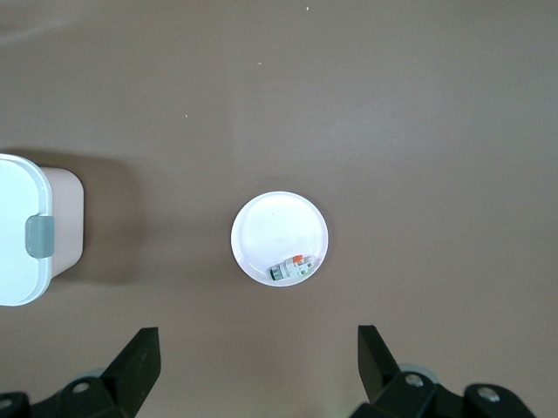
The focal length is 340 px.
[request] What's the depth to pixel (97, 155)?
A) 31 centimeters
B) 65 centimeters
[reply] B)
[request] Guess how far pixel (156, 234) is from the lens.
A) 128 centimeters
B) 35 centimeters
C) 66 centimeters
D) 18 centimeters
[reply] C)
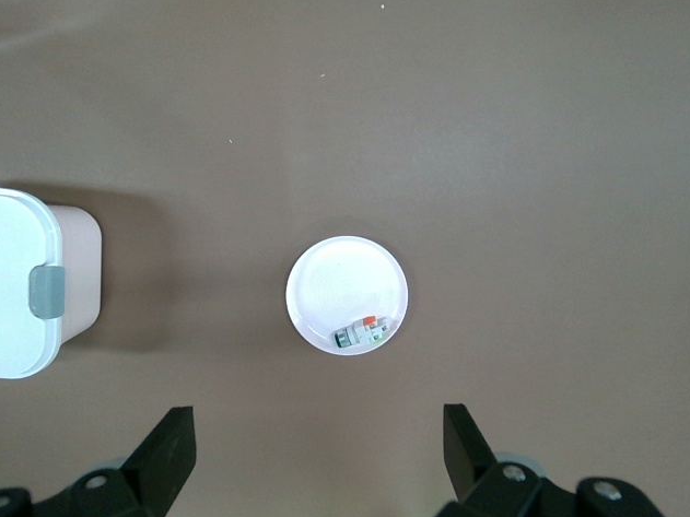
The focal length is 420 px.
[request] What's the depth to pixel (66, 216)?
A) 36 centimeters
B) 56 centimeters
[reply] B)
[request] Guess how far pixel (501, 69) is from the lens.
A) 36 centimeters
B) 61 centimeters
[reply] B)
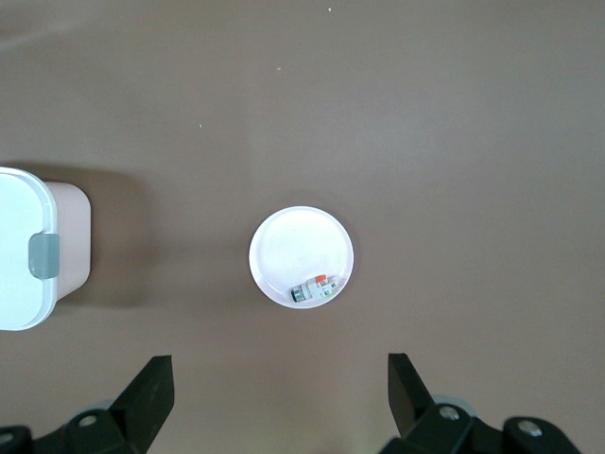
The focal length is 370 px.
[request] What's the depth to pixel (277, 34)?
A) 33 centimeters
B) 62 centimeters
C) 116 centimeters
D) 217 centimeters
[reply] B)
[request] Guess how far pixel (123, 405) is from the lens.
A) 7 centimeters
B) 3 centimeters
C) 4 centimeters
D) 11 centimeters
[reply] D)
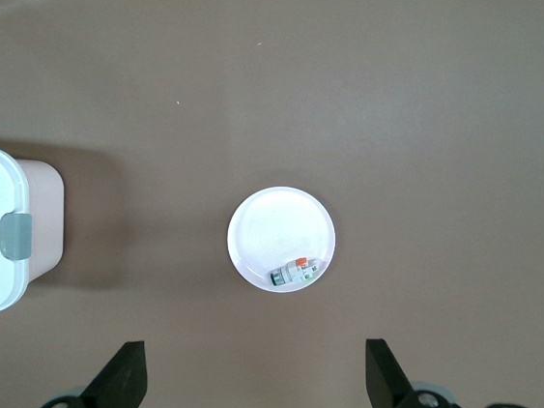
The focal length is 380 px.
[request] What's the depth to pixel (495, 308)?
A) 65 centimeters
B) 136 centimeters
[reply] A)
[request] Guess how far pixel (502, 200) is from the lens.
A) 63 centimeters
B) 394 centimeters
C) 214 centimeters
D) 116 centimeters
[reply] A)
